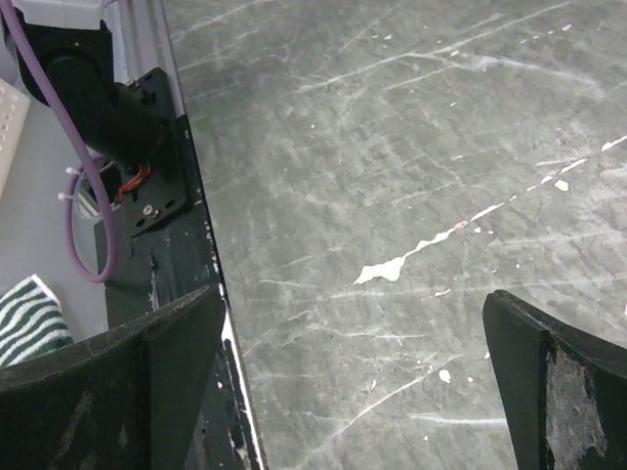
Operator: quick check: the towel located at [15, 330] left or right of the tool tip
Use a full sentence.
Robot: With the gripper as reference, the towel located at [15, 330] sits to the left.
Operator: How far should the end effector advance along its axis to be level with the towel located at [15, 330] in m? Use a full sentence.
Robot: The remaining forward travel before the fingers are even with the towel located at [15, 330] is 0.108 meters.
